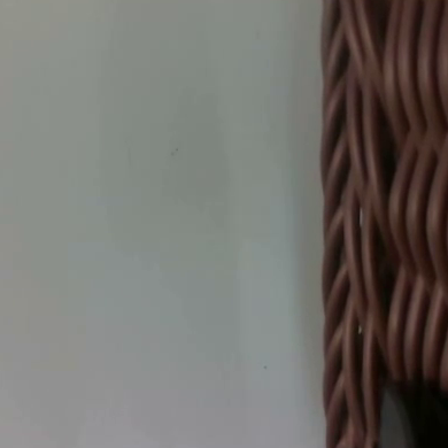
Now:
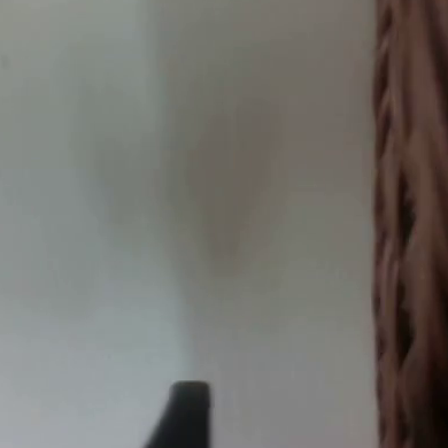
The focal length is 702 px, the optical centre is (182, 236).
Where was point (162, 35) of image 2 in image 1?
[46, 185]
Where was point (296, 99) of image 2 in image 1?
[130, 224]
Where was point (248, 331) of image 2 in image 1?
[102, 374]
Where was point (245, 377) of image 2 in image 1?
[100, 406]
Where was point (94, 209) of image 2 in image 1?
[0, 291]
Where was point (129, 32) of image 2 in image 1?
[25, 183]
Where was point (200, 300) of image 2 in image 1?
[69, 352]
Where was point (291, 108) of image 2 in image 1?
[127, 229]
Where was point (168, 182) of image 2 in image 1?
[49, 274]
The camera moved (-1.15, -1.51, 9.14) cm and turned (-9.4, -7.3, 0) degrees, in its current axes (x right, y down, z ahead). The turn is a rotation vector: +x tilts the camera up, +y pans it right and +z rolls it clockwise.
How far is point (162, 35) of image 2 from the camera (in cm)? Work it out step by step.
In image 1: (46, 185)
Lens distortion: small
Corrected for the turn = (46, 185) rotated by (9.4, 7.3, 0) degrees = (135, 68)
Shift in y = 68 − 35 = 33 px
Pixels from centre = 68 − 236 = -168 px
Depth = (focal length × move down − pixels from centre × move ahead) ÷ shift = (702 × (-1.51) − (-168) × 9.14) ÷ 33 = (-1060.02 − (-1535.52)) ÷ 33 = 475.5 ÷ 33 = 14.4 cm
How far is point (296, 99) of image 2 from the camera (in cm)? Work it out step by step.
In image 1: (130, 224)
Lens distortion: small
Corrected for the turn = (130, 224) rotated by (9.4, 7.3, 0) degrees = (220, 107)
Shift in x = 220 − 296 = -76 px
Pixels from centre = 220 − 182 = 38 px
Depth = (focal length × move right − pixels from centre × move ahead) ÷ shift = (702 × (-1.15) − 38 × 9.14) ÷ (-76) = (-807.3 − 347.32) ÷ (-76) = -1154.62 ÷ (-76) = 15.2 cm
